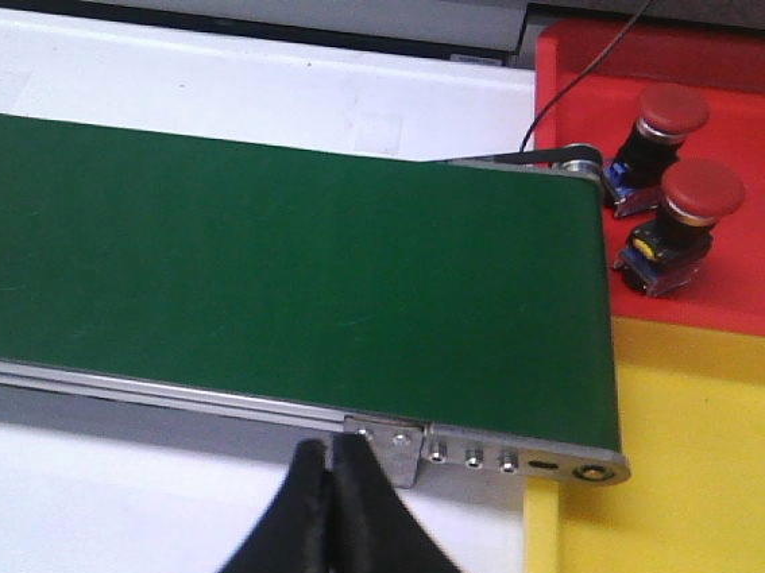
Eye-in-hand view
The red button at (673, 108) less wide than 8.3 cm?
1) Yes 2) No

1

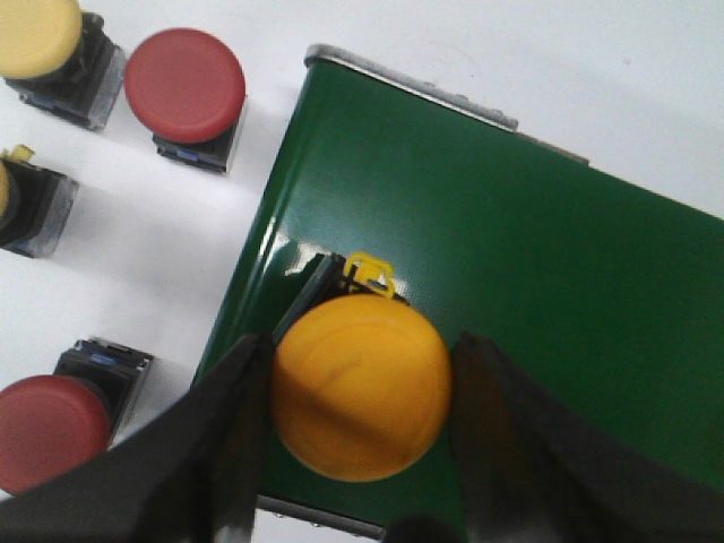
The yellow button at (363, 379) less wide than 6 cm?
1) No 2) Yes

2

